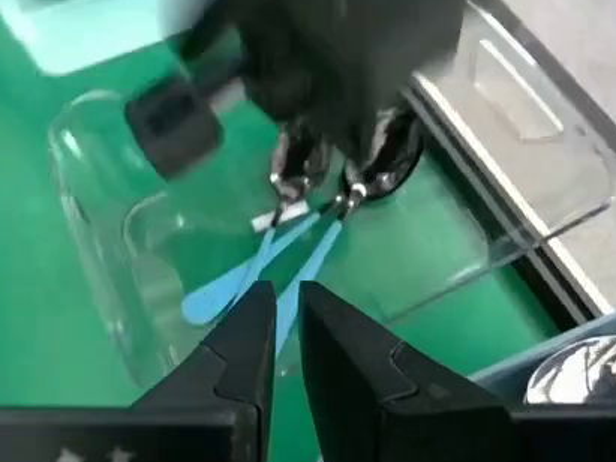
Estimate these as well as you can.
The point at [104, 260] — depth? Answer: It's roughly 31.0 centimeters from the lens.
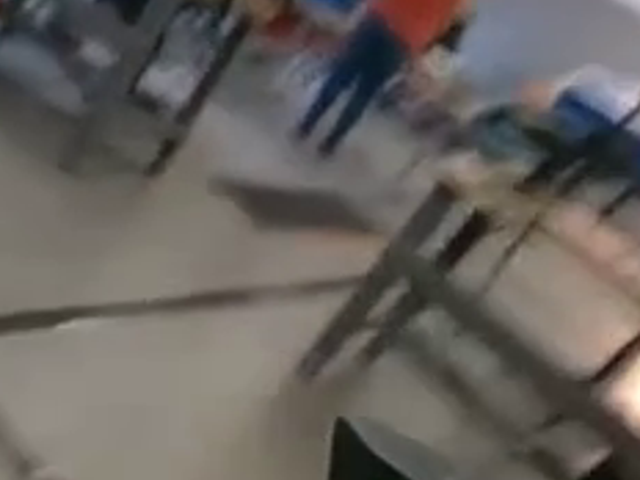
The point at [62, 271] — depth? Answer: It's roughly 252.1 centimeters from the lens.
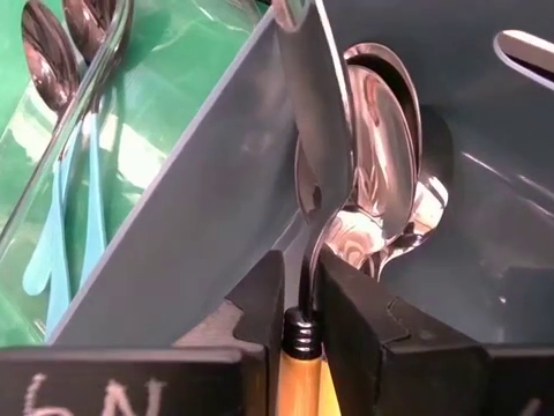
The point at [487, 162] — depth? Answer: It's roughly 14.5 centimeters from the lens.
